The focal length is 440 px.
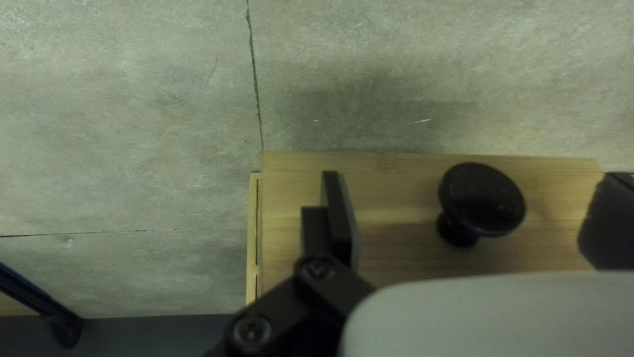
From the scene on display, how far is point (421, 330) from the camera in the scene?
74 mm

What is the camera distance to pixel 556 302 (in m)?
0.078

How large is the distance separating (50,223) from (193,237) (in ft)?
0.441

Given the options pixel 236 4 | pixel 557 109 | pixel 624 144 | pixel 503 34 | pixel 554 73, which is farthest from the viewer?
pixel 624 144

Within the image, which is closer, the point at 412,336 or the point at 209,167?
the point at 412,336

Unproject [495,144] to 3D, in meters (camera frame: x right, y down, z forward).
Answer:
(0.133, -0.025, 0.342)

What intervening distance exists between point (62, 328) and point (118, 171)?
414 millimetres

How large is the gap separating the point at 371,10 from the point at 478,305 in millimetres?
188

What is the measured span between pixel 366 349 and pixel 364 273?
96mm

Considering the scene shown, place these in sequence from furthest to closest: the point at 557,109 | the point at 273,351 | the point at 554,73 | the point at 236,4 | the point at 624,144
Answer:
the point at 624,144 → the point at 557,109 → the point at 554,73 → the point at 236,4 → the point at 273,351

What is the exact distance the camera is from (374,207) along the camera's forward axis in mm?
185

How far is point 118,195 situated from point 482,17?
1.004ft

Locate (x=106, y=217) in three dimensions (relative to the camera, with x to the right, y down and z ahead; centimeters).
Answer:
(-19.7, 3.6, 40.0)

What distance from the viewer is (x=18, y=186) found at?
1.139 ft

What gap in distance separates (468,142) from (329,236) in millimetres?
244

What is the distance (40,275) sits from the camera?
0.512 metres

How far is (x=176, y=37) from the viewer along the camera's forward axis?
234 millimetres

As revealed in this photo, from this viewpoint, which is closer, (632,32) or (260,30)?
(260,30)

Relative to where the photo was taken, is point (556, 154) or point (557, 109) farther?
point (556, 154)

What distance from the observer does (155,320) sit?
0.697m

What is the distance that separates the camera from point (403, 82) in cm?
27.8

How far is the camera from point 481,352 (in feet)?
0.228

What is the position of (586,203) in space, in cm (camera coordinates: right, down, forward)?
(11.7, 1.1, 20.2)
